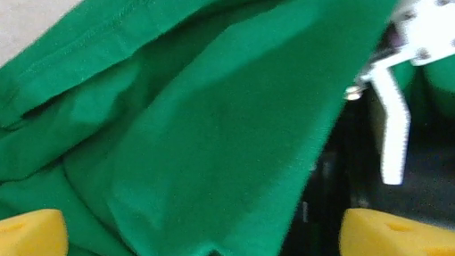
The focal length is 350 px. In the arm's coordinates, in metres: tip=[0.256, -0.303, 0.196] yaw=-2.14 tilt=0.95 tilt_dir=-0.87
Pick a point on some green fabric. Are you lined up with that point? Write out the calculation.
Green fabric: at (140, 72)
Going straight down, the gripper lands at: (125, 242)
Error right in the picture ≈ -0.007 m, after correcting for the viewing angle (in raw pixels, the point is right of the landing spot)
Error up in the picture ≈ 0.075 m
Picture right, in the arm's axes = (cos(yaw), sin(yaw)) = (cos(-2.14), sin(-2.14)) = (-0.539, -0.842)
Picture up, in the arm's axes = (-sin(yaw), cos(yaw)) = (0.842, -0.539)
Move = error right × picture right + error up × picture up = -0.007 × (-0.539, -0.842) + 0.075 × (0.842, -0.539) = (0.067, -0.035) m
Goal = tip + move = (0.256, -0.303) + (0.067, -0.035) = (0.323, -0.338) m
Length of the move = √(0.067² + (-0.035)²) = 0.076 m
Lined up (within 0.02 m)? 0.076 ≥ 0.02, so no
